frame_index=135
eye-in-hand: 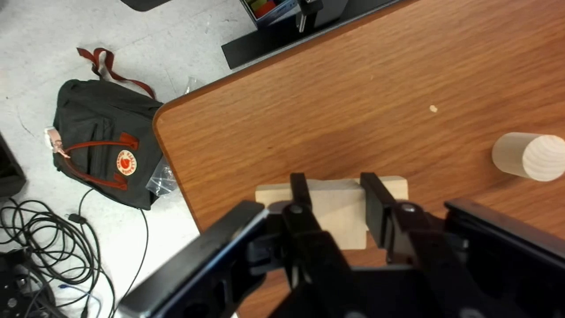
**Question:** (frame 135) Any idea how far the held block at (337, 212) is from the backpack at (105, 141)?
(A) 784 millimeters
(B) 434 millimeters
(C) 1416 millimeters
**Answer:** A

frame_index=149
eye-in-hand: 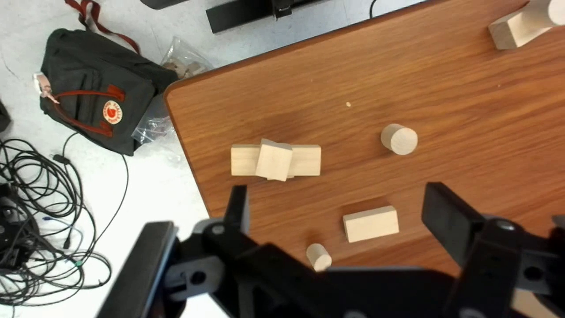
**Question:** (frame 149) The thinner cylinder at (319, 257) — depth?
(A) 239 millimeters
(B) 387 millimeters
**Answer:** B

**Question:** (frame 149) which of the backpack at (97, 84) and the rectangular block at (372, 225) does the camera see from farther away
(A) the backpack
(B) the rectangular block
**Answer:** A

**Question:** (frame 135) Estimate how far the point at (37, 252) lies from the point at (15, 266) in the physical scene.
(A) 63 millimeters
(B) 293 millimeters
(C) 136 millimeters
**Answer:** A

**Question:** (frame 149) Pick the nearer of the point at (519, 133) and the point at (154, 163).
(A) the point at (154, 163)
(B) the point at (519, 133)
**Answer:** B

